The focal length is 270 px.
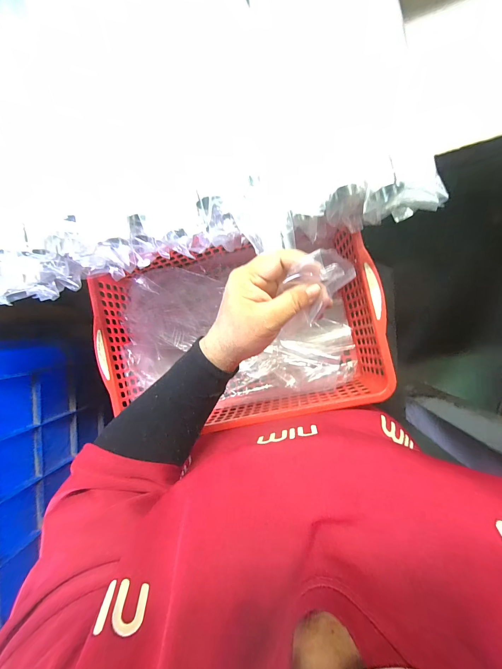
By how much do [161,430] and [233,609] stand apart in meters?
0.15

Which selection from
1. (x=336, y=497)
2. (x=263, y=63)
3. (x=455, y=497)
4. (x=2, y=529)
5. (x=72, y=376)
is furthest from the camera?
(x=72, y=376)

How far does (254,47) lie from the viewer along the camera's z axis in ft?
0.94

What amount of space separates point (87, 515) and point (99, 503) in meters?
0.01

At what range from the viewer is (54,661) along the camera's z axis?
0.15m

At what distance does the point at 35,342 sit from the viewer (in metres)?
0.54

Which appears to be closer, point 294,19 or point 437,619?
point 437,619

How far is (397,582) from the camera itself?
0.500 feet

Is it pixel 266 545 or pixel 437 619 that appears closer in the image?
pixel 437 619

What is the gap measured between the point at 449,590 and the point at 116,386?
1.259 feet

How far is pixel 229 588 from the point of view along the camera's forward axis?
0.561 ft

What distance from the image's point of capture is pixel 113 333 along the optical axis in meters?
0.40

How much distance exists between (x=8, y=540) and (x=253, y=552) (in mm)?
536

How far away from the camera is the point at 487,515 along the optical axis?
15.7 cm

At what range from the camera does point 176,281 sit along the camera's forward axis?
0.44 m

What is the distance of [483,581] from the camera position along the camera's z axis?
14.0cm

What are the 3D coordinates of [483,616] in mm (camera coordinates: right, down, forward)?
(112, 136, 132)

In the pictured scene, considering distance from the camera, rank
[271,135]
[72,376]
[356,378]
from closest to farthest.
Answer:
1. [271,135]
2. [356,378]
3. [72,376]

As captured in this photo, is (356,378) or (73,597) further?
(356,378)

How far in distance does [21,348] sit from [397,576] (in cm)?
62.8

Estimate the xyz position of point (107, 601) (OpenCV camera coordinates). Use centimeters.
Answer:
(-9.0, 16.7, 17.0)

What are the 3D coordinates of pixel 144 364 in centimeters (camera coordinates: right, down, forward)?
(-16.9, 4.7, 43.0)

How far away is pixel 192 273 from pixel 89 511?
0.33 metres
